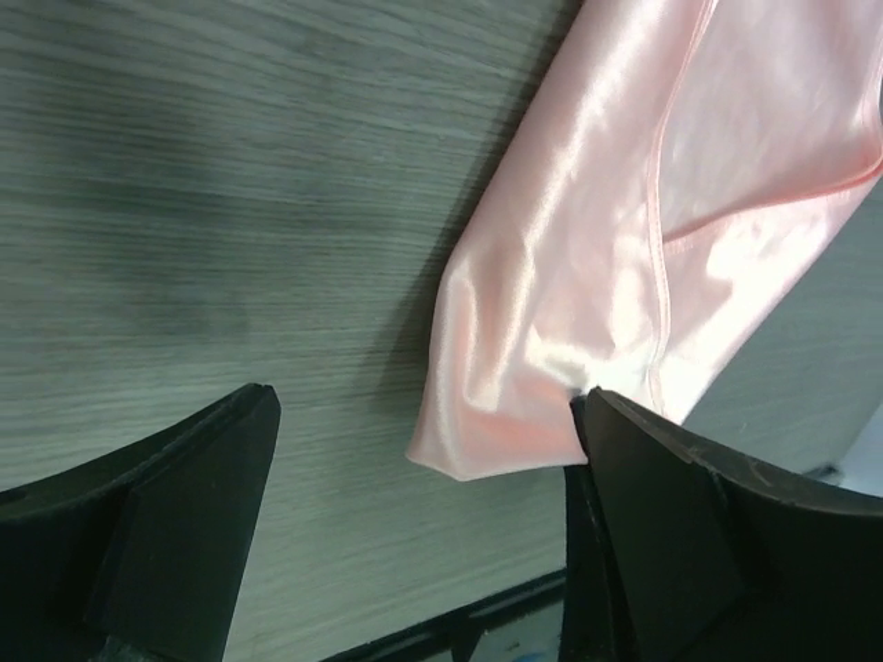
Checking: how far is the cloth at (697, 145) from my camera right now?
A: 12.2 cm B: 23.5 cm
B

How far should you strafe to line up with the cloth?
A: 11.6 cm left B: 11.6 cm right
B

